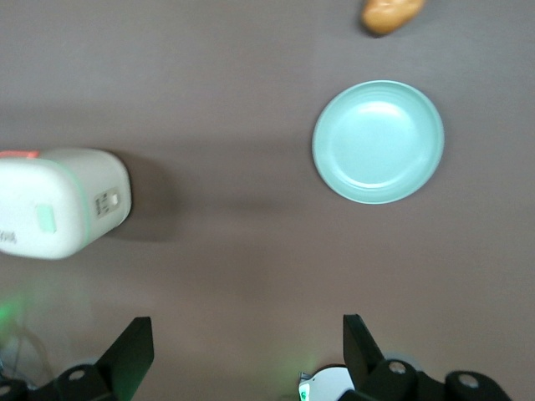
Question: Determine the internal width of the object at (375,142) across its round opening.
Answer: Around 19 cm

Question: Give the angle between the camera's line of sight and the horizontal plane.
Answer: Around 69 deg

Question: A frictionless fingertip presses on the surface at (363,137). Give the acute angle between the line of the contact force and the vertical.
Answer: Around 1 deg

